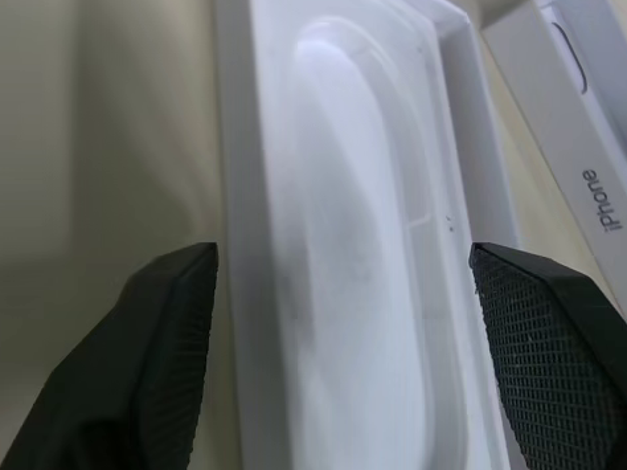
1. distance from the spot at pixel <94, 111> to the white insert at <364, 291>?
About 9.0 centimeters.
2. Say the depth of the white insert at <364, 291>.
About 15.8 centimeters.
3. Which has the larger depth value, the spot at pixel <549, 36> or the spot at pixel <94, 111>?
The spot at pixel <549, 36> is farther.
